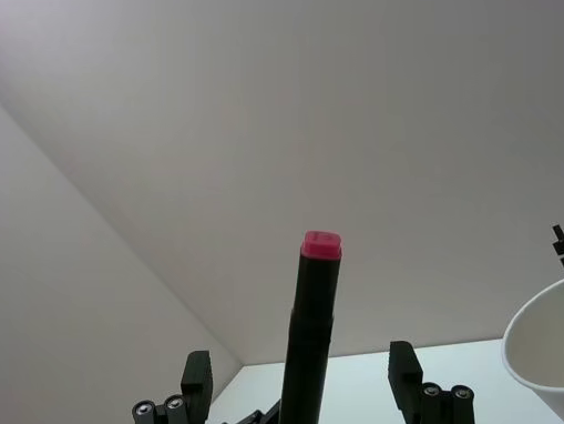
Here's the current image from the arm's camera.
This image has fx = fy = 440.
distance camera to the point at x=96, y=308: 75.8 centimeters
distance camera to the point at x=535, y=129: 29.1 centimeters
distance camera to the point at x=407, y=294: 47.3 centimeters
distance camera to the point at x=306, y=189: 46.3 centimeters
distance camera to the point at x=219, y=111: 46.6 centimeters
